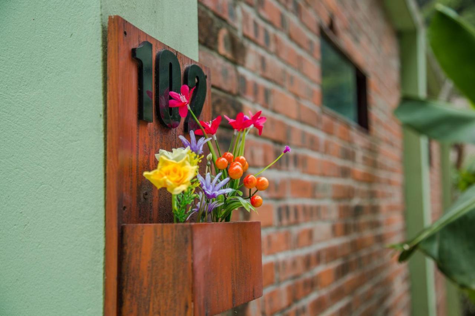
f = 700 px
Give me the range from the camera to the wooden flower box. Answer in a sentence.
As far as I can tell, the wooden flower box is 103.5 centimetres from the camera.
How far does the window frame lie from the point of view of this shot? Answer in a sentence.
The distance between the lens and the window frame is 303.6 centimetres.
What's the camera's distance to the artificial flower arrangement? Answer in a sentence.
In this image, the depth of the artificial flower arrangement is roughly 116.6 centimetres.
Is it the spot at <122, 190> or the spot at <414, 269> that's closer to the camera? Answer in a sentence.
Out of the spot at <122, 190> and the spot at <414, 269>, closest to the camera is the spot at <122, 190>.
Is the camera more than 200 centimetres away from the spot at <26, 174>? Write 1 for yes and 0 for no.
0
